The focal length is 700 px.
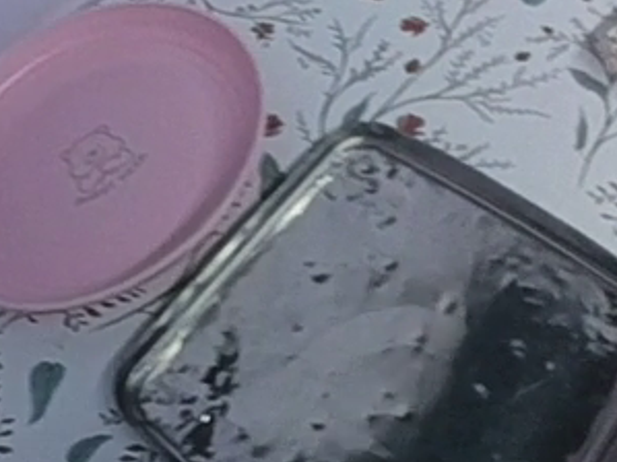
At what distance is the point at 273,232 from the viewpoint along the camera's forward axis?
33.0cm

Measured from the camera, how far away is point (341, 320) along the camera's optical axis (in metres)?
0.302

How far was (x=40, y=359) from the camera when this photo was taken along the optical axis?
31.5 centimetres

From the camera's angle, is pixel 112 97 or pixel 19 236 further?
pixel 112 97

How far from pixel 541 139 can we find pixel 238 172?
0.151m

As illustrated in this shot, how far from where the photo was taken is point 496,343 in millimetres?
287

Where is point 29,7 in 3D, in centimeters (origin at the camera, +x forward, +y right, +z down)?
(43.3, -18.5, -15.3)

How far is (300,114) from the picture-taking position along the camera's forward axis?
0.367 meters

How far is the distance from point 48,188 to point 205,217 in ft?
0.330

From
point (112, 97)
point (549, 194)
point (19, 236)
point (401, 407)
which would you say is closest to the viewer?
point (401, 407)

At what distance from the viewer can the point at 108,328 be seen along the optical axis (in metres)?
0.318

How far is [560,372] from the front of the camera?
27.6 centimetres

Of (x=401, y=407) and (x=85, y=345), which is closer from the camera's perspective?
(x=401, y=407)

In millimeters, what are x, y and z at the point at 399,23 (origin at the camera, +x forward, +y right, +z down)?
(393, 52, -120)

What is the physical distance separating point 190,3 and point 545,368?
1.000 feet

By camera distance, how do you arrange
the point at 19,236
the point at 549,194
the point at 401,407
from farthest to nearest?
the point at 19,236 → the point at 549,194 → the point at 401,407

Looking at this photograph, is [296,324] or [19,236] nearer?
[296,324]

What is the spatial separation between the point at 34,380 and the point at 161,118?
154 millimetres

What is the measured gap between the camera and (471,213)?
32.0 cm

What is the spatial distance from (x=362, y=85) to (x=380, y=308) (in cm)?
13.1

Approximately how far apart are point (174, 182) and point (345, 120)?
9.3 cm

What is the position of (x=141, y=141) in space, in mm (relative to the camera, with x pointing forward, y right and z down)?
(367, -89, -48)

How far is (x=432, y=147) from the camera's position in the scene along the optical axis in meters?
0.330
